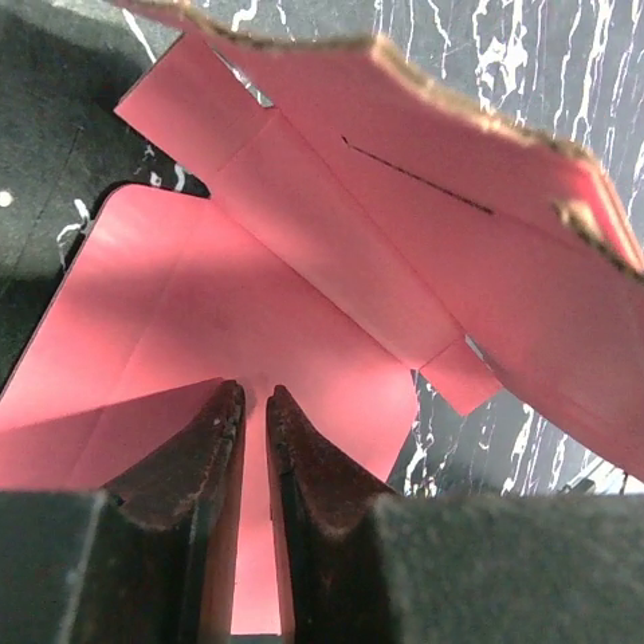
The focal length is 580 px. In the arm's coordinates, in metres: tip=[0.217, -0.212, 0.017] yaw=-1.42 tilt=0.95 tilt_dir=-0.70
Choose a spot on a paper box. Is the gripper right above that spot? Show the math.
Paper box: at (200, 309)
Where the gripper would land: (244, 393)
Gap right in the image ≈ -0.013 m
Gap up in the image ≈ 0.025 m
Image right, in the arm's axes = (cos(yaw), sin(yaw)) = (cos(-1.42), sin(-1.42)) = (0.150, -0.989)
Image up, in the arm's axes = (-sin(yaw), cos(yaw)) = (0.989, 0.150)
Move = gap right * image right + gap up * image up = -0.013 * (0.150, -0.989) + 0.025 * (0.989, 0.150) = (0.023, 0.017) m
Target = tip + move = (0.217, -0.212) + (0.023, 0.017) = (0.240, -0.195) m
Length of the move = sqrt(0.023^2 + 0.017^2) = 0.029 m
Lined up (within 0.02 m)? 0.029 >= 0.02, so no
